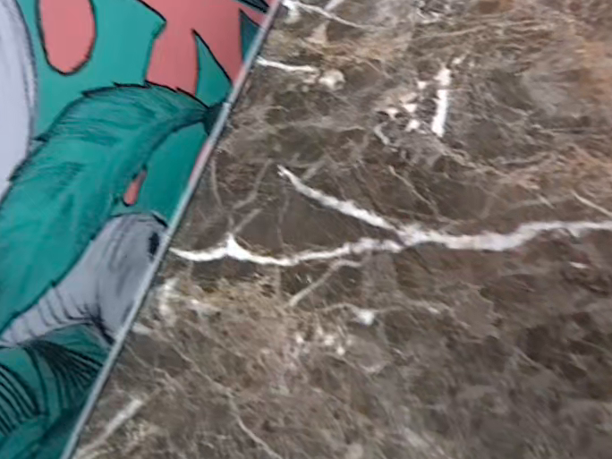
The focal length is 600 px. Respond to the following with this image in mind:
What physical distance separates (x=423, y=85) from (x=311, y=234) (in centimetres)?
9.2

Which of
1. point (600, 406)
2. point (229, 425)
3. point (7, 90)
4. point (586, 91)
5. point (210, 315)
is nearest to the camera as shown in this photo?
point (600, 406)

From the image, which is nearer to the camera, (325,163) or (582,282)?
(582,282)

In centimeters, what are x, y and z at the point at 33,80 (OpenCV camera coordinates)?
(-13.6, -7.3, 34.4)

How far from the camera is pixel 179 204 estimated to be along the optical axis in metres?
0.43

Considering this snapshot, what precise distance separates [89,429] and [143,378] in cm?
3.5

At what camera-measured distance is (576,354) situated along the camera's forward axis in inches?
8.49

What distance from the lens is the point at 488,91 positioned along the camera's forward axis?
28.5 cm

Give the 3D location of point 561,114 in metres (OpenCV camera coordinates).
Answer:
(0.118, -0.049, 0.259)

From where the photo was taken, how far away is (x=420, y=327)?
254 millimetres

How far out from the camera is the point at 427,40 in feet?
1.04

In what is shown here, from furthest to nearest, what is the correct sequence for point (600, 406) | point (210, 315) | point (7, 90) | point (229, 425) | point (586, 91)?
point (7, 90) → point (210, 315) → point (229, 425) → point (586, 91) → point (600, 406)

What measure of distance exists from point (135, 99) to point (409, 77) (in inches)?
6.82

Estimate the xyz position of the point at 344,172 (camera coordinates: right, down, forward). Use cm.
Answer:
(2.2, -2.8, 30.9)

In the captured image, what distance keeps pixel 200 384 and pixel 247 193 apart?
9.5 centimetres

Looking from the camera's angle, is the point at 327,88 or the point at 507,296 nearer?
the point at 507,296

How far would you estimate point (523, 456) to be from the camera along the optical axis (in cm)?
21.2

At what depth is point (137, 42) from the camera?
387 millimetres

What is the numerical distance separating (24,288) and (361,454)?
0.21m

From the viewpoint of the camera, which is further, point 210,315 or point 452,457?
point 210,315

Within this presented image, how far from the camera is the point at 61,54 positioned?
0.35 meters

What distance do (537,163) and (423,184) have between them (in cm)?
5.4

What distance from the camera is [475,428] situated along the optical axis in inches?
8.87
